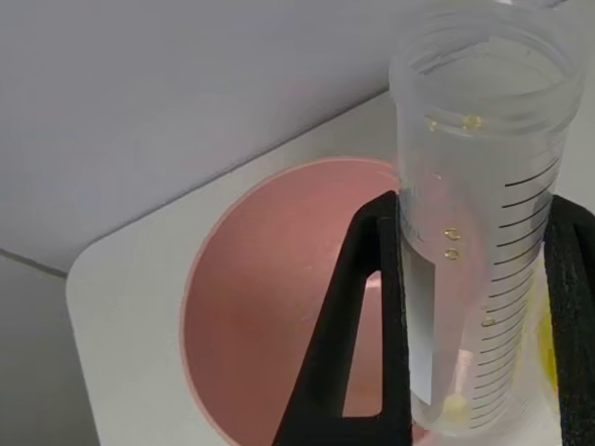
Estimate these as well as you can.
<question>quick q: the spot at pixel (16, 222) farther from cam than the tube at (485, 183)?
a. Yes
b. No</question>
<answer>a</answer>
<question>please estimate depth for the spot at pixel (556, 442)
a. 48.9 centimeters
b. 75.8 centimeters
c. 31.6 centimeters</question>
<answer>c</answer>
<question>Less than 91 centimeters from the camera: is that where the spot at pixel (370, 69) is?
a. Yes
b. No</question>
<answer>a</answer>
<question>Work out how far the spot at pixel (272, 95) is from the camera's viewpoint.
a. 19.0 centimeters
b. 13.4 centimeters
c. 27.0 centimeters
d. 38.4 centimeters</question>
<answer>d</answer>
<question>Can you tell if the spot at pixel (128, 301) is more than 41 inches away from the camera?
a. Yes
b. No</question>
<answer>b</answer>
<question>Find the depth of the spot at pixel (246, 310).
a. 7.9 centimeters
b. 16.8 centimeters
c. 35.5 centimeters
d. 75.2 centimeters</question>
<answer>c</answer>
